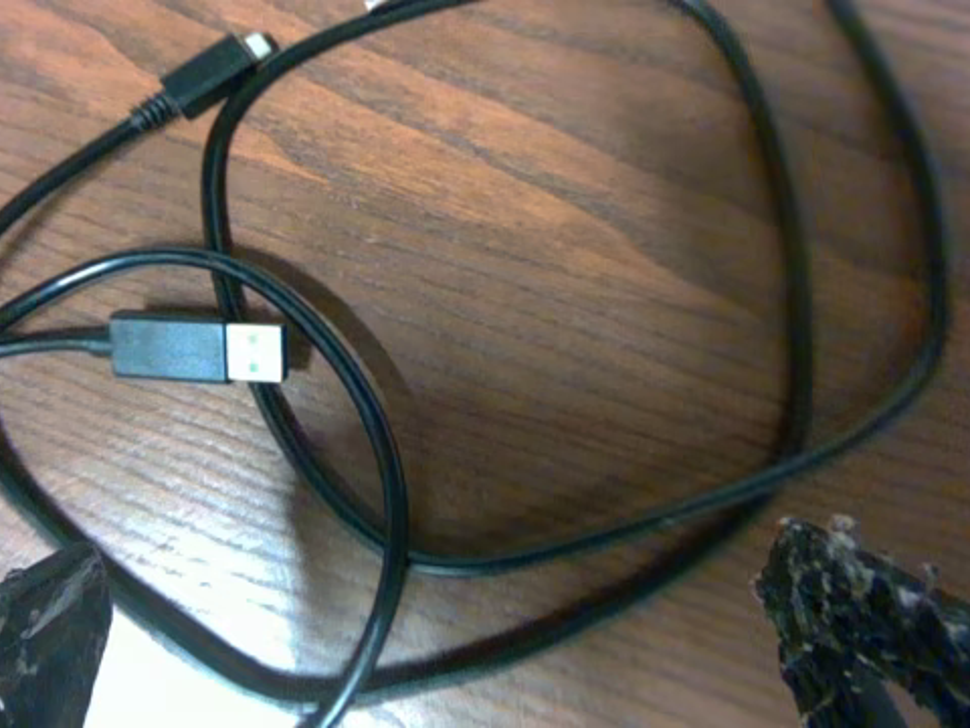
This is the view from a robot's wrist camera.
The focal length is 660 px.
Q: Looking at this picture, how long is the USB plug seen at (x=192, y=348) in cm? Format: JSON
A: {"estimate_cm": 3.9}
Q: The USB plug seen at (x=192, y=348) — how wide is it in reality in cm? Format: JSON
A: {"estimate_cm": 1.3}
Q: Say how far the smaller plug seen at (x=203, y=77) is from the USB plug seen at (x=192, y=348). Give it in cm. Format: JSON
A: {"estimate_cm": 6.5}
